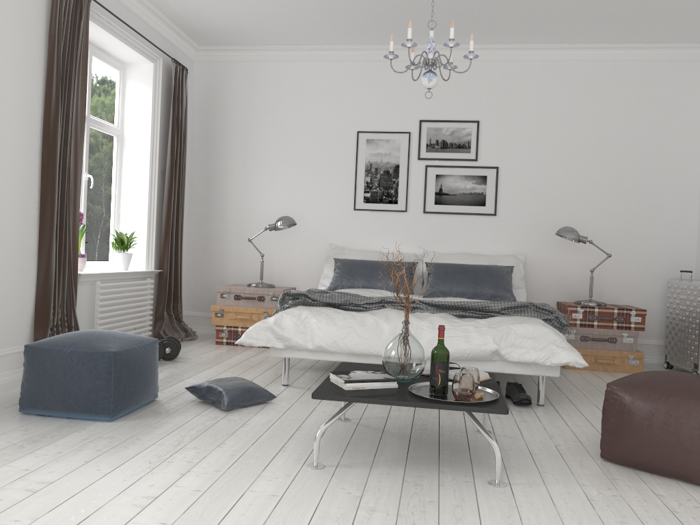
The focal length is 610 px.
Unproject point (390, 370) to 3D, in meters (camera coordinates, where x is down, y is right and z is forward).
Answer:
(0.51, 0.19, 2.85)

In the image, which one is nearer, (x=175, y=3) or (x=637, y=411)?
(x=637, y=411)

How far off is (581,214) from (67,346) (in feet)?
15.5

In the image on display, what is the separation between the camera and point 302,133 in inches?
249

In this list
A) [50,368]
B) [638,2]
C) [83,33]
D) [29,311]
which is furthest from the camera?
[638,2]

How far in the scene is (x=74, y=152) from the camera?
4343mm

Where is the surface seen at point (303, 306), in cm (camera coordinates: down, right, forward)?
(31, -32, 425)

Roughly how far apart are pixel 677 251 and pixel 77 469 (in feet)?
18.0

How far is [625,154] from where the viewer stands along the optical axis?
19.2 feet

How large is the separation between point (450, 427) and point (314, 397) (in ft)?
3.46

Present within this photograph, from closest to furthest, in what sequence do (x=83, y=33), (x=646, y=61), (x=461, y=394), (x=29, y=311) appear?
(x=461, y=394), (x=29, y=311), (x=83, y=33), (x=646, y=61)

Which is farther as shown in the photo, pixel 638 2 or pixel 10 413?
pixel 638 2

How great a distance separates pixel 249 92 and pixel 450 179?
230 centimetres

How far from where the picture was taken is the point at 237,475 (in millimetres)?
2440

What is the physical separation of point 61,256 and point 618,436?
3.67 m

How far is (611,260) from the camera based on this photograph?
587 cm

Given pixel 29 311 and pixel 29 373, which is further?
pixel 29 311

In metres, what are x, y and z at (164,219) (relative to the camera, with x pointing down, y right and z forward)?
(-0.41, -1.77, 5.79)

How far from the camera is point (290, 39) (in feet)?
19.9

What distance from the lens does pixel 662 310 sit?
581 centimetres

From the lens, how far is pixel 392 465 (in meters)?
2.64

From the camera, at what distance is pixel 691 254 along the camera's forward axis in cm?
577

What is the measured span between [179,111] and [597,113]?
13.3ft
